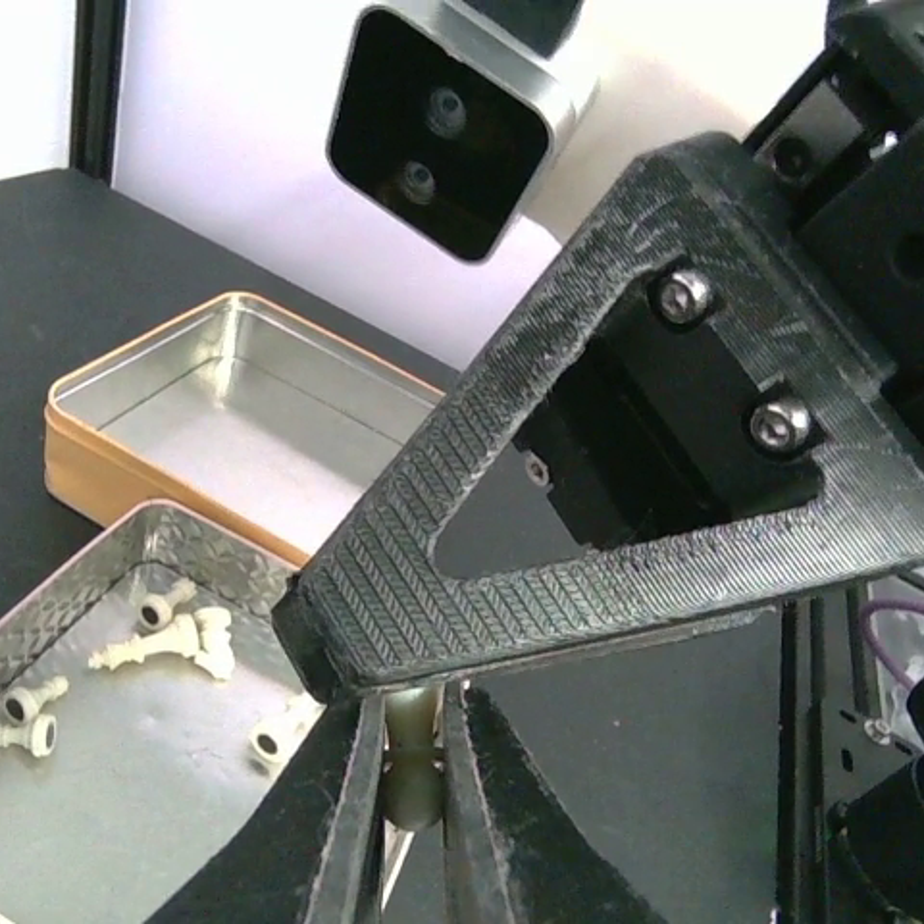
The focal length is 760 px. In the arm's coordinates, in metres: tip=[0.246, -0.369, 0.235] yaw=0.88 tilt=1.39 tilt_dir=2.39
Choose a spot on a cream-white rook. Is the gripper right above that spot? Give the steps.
Cream-white rook: pixel (20, 703)
Where the gripper would land: (416, 727)
Offset right in the image ≈ -0.098 m
Offset up in the image ≈ 0.122 m
Image right, in the arm's axes = (cos(yaw), sin(yaw)) = (cos(0.88), sin(0.88)) = (0.637, 0.771)
Image up, in the arm's axes = (-sin(yaw), cos(yaw)) = (-0.771, 0.637)
Move = offset right × image right + offset up × image up = -0.098 × (0.637, 0.771) + 0.122 × (-0.771, 0.637) = (-0.156, 0.002) m
New position = tip + move = (0.246, -0.369) + (-0.156, 0.002) = (0.090, -0.367) m
Distance to move = √((-0.156)² + 0.002²) = 0.156 m
Lined up (within 0.02 m)? 0.156 ≥ 0.02, so no
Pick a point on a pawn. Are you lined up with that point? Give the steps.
Pawn: pixel (179, 640)
Where the gripper would land: (416, 727)
Offset right in the image ≈ -0.047 m
Offset up in the image ≈ 0.165 m
Image right, in the arm's axes = (cos(yaw), sin(yaw)) = (cos(0.88), sin(0.88)) = (0.637, 0.771)
Image up, in the arm's axes = (-sin(yaw), cos(yaw)) = (-0.771, 0.637)
Move = offset right × image right + offset up × image up = -0.047 × (0.637, 0.771) + 0.165 × (-0.771, 0.637) = (-0.157, 0.069) m
New position = tip + move = (0.246, -0.369) + (-0.157, 0.069) = (0.089, -0.300) m
Distance to move = √((-0.157)² + 0.069²) = 0.171 m
Lined up (within 0.02 m)? 0.171 ≥ 0.02, so no
